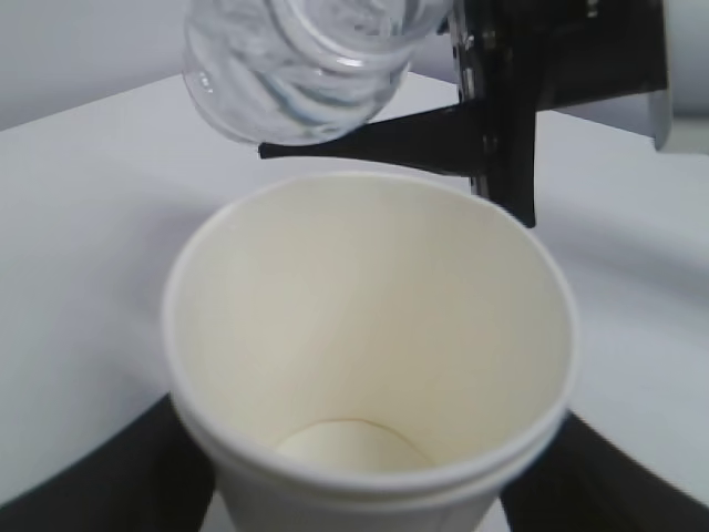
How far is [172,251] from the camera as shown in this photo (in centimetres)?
28.3

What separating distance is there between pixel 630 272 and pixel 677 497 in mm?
274

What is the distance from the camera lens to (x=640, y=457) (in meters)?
0.210

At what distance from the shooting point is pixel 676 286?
315 millimetres

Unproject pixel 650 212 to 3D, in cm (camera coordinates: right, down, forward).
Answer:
(21.4, -2.6, 39.7)

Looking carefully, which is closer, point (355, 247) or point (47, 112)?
point (355, 247)

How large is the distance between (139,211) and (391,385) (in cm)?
21.5

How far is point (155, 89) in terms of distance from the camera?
18.94 inches

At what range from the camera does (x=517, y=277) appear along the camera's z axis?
11.1cm

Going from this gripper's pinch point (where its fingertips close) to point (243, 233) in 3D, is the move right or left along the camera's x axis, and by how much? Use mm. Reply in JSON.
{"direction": "left", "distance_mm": 24}

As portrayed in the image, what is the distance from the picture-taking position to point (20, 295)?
0.242 m

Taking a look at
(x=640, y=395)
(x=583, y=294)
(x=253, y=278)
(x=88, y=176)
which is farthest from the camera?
(x=88, y=176)

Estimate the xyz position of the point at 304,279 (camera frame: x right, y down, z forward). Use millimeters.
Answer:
(-12, 7, 128)

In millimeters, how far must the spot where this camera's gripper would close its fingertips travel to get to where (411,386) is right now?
33

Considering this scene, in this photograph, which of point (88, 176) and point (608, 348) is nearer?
point (608, 348)

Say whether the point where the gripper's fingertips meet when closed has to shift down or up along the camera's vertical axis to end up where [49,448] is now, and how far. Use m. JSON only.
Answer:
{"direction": "down", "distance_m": 0.035}

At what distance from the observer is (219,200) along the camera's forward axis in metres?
0.334

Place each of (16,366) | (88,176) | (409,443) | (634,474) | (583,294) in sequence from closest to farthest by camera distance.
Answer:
(634,474)
(409,443)
(16,366)
(583,294)
(88,176)

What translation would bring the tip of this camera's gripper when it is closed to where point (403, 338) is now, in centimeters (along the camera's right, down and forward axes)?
(1.1, -0.8, 2.1)

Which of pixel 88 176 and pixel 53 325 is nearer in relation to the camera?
pixel 53 325

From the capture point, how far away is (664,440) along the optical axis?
218 millimetres

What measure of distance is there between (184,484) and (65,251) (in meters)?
0.215

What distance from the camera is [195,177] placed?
0.353 metres

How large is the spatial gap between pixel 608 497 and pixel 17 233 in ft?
0.967

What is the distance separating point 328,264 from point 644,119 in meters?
0.564

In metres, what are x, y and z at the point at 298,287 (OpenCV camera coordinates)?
(-0.013, 0.009, 0.128)
